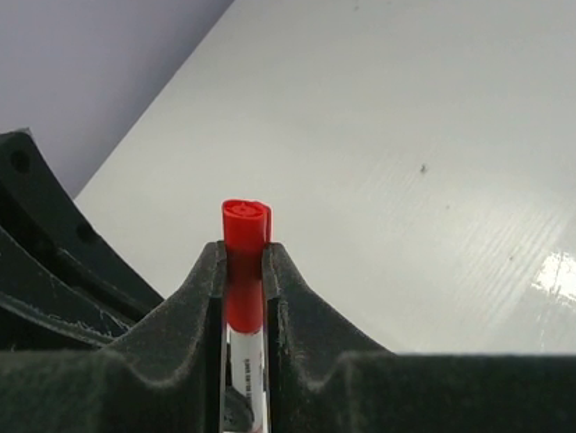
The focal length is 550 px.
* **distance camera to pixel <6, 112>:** 63.8 cm
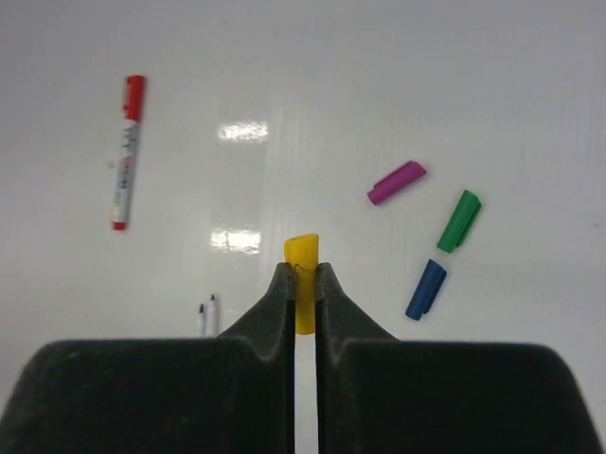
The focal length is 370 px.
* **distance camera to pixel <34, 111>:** 38.5 cm
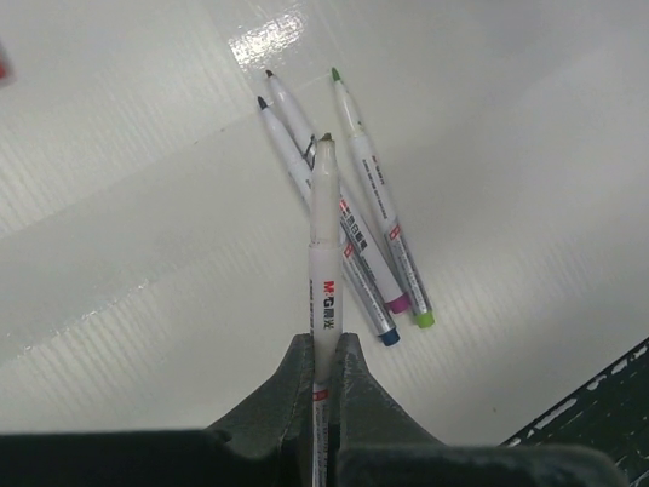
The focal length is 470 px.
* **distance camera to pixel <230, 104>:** 22.8 cm
